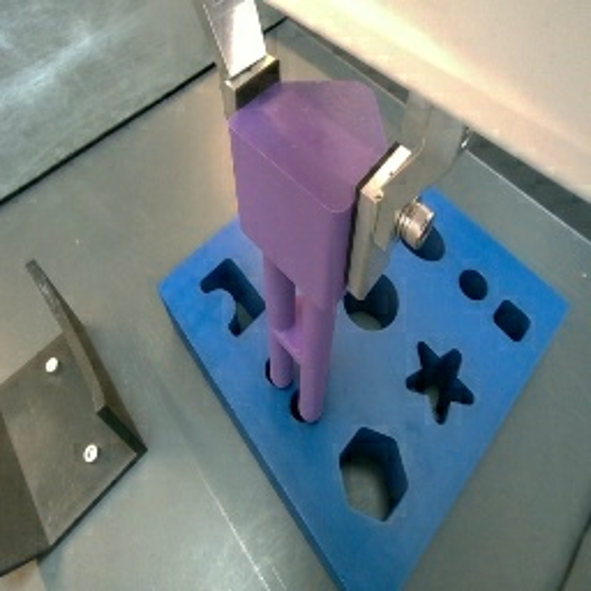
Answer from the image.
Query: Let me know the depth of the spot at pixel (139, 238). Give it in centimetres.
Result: approx. 37.5 centimetres
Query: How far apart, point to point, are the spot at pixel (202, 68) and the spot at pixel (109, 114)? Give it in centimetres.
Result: approx. 13.2 centimetres
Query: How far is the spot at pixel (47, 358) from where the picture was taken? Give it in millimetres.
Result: approx. 310 millimetres
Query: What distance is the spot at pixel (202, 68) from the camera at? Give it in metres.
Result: approx. 0.494 metres
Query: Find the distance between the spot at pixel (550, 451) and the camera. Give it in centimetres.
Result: approx. 27.7 centimetres
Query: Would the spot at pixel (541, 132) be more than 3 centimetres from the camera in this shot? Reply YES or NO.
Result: YES
